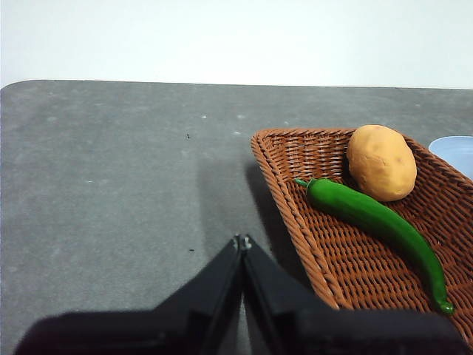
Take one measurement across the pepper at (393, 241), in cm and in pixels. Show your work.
Real size ≈ 14.1 cm
Opposite edges: (318, 179), (445, 284)
Size in the image = √((445 - 318)² + (284 - 179)²) = 165 px
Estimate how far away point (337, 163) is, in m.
0.406
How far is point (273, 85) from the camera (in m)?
0.767
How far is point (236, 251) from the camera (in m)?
0.113
